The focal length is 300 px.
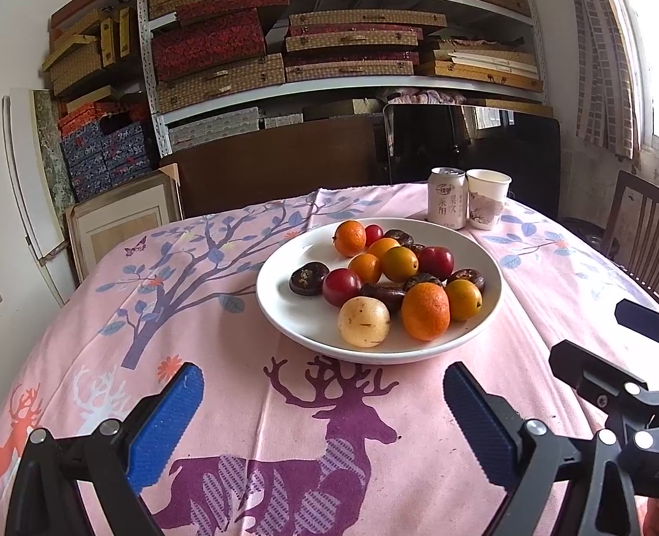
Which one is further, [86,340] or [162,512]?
[86,340]

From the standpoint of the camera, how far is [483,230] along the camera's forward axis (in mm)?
425

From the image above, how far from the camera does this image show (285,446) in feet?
0.581

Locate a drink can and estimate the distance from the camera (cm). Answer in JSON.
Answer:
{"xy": [447, 197], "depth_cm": 41.0}

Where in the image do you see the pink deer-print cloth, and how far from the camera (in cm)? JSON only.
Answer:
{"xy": [241, 429], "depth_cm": 19.0}

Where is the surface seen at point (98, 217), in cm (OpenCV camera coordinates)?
(-104.3, -24.7, 102.2)

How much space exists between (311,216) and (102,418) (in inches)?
17.17

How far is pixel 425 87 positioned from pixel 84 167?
5.534 ft

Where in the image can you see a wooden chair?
(653,242)

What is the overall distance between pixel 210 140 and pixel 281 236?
894mm

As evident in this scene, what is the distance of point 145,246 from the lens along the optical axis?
527 millimetres

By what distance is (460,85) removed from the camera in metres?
1.056

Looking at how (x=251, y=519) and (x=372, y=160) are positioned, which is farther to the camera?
(x=372, y=160)

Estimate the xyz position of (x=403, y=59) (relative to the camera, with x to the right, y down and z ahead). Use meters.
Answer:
(0.322, -0.909, 1.022)

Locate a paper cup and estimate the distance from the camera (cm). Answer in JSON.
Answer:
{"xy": [487, 197], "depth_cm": 39.2}

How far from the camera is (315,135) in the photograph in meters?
1.097

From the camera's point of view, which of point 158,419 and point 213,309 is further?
point 213,309

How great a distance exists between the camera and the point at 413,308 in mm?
226

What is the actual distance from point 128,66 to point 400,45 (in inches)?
49.95

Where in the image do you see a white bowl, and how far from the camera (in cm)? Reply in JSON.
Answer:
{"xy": [279, 299], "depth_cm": 30.2}

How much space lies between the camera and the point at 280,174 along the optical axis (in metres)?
1.143

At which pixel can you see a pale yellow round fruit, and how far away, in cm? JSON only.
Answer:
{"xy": [364, 322], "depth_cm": 22.3}

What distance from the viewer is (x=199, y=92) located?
949 mm
